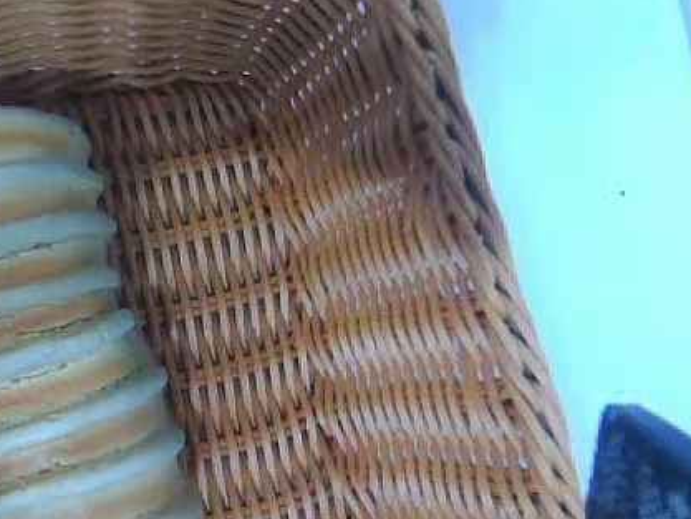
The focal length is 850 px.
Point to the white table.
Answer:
[560,77]

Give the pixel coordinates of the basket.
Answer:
(345,274)

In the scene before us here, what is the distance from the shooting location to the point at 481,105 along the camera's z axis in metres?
0.307

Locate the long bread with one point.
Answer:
(30,373)

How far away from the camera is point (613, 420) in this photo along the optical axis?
118 mm

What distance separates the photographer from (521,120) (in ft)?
1.023

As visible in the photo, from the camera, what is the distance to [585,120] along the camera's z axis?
31.8 cm
